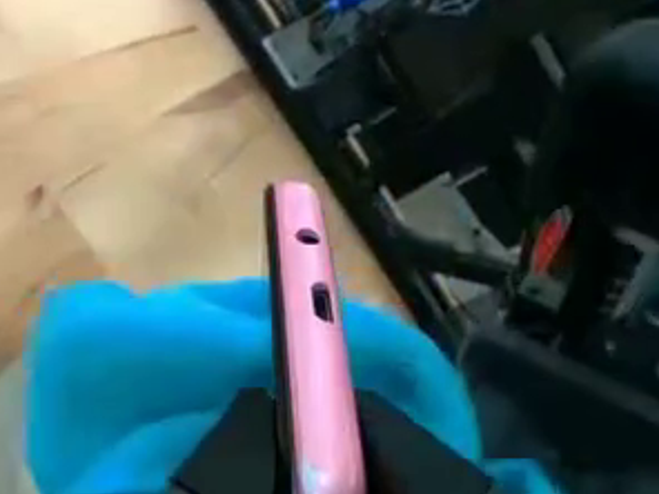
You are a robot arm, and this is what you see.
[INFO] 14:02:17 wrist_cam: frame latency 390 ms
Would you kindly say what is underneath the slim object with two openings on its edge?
A bright blue cloth
What's the camera's distance to the point at (65, 174) in metres? Format: JSON
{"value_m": 0.352}
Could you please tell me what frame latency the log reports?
The log reports a frame latency of 390 ms.
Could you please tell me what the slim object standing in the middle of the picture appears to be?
A pink phone
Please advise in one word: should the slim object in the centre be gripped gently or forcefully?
Gently
